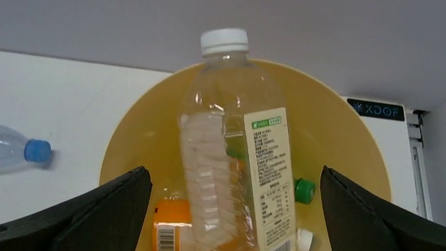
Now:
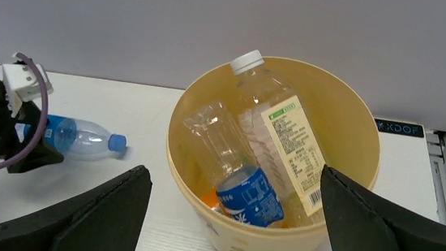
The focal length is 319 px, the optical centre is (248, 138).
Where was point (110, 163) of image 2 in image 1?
[35, 175]
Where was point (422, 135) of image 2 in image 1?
[402, 117]
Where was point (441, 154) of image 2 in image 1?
[420, 137]
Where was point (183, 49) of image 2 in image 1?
[115, 21]
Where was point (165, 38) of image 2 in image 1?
[86, 6]
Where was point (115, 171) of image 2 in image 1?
[41, 186]
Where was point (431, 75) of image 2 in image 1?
[424, 57]
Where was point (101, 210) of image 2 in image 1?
on the gripper
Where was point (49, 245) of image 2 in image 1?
on the gripper
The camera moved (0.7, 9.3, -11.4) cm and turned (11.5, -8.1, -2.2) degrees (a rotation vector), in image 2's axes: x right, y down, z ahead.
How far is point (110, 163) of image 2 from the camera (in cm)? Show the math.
Same point in image 1: (35, 175)
Lens distortion: small
Corrected for the turn = (35, 175) rotated by (-11.5, 8.1, 2.2) degrees = (86, 229)
Shift in y = 229 − 163 = 66 px
Pixels from centre = 229 − 138 = 91 px
Depth = (focal length × move down − pixels from centre × move ahead) / shift = (319 × 9.3 − 91 × (-11.4)) / 66 = (2966.7 − (-1037.4)) / 66 = 4004.1 / 66 = 60.7 cm
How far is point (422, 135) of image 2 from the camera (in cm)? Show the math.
Same point in image 1: (402, 117)
Lens distortion: small
Corrected for the turn = (402, 117) rotated by (-11.5, 8.1, 2.2) degrees = (463, 190)
Shift in y = 190 − 135 = 55 px
Pixels from centre = 190 − 138 = 52 px
Depth = (focal length × move down − pixels from centre × move ahead) / shift = (319 × 9.3 − 52 × (-11.4)) / 55 = (2966.7 − (-592.8)) / 55 = 3559.5 / 55 = 64.7 cm
